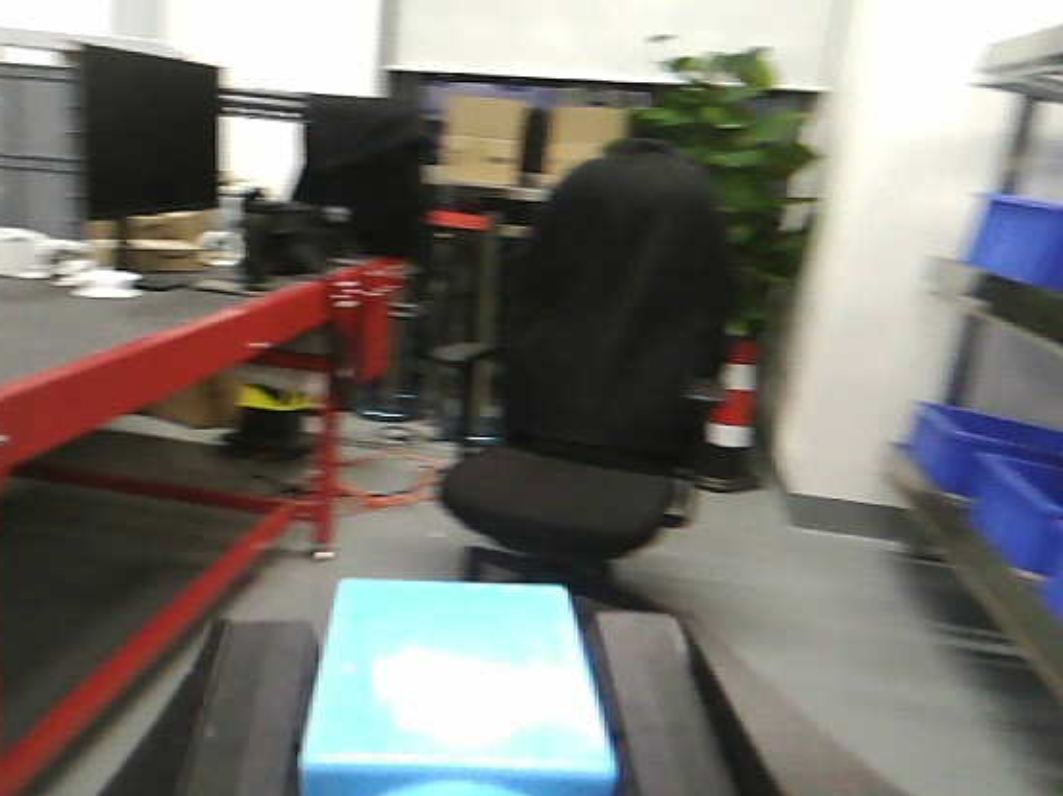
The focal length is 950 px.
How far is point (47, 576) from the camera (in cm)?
234.4
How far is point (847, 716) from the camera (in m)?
2.000
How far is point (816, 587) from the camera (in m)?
2.567
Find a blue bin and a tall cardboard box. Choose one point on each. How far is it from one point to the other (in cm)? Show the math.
Blue bin: pixel (1017, 244), depth ≈ 199.4 cm
Tall cardboard box: pixel (484, 129), depth ≈ 328.7 cm
Offset in the image plane ≈ 123.9 cm
Depth offset = 328.7 − 199.4 = 129.3 cm
Total distance = √(offset in the image plane² + depth offset²) = √(123.9² + 129.3²) = 179.1 cm
